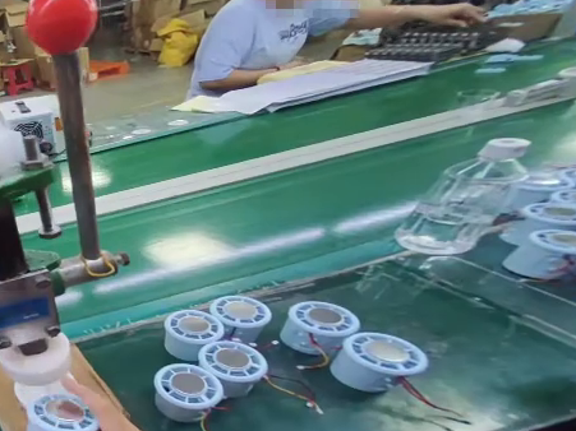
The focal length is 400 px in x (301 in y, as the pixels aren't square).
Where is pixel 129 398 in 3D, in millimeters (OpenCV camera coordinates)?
(-122, 252, 413)

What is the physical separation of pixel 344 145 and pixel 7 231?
981 millimetres

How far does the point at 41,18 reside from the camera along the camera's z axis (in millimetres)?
189

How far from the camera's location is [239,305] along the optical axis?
52.7 centimetres

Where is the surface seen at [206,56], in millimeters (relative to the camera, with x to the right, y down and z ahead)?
(-225, -692, 1575)

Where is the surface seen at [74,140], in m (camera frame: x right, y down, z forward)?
(-0.100, -0.063, 0.230)

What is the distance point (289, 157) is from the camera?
41.74 inches

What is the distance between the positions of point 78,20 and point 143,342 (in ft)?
1.458

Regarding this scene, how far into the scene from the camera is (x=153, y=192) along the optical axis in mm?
844

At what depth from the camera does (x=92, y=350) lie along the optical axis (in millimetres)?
461

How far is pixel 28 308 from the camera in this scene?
0.234 m

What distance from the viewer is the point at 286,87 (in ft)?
4.814

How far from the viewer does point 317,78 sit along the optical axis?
1555mm

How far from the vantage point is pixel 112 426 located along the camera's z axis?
10.96 inches
